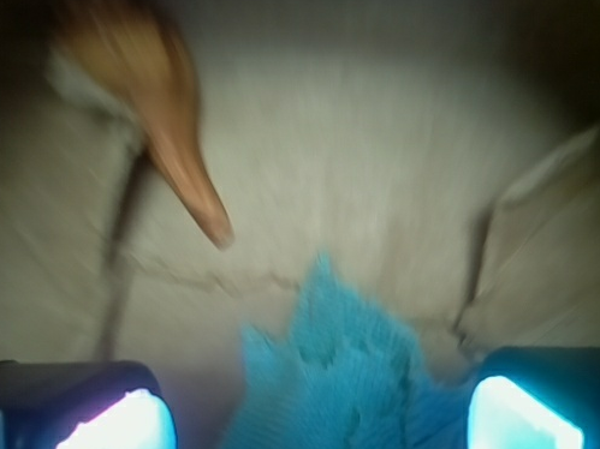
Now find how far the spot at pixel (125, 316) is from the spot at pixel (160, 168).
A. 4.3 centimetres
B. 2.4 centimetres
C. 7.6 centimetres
A.
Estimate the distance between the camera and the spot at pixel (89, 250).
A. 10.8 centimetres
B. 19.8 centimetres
A.
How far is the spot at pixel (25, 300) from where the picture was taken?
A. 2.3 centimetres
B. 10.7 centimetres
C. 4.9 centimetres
B.
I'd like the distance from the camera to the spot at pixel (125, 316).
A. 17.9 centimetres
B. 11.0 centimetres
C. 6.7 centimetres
B.
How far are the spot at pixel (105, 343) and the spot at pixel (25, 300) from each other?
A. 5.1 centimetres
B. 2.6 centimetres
B.
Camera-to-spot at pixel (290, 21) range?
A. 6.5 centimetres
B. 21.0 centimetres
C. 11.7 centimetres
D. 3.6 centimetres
C.
